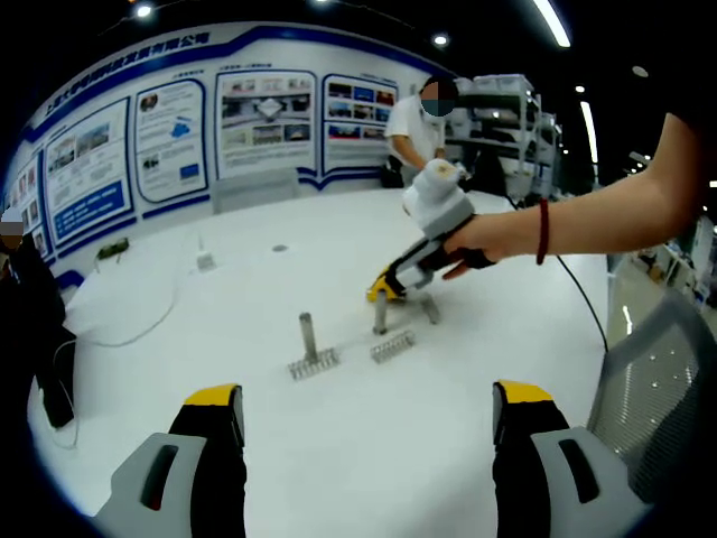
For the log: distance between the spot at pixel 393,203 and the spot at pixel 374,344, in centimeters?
80.3 centimeters
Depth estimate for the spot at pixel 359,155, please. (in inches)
92.2 inches.
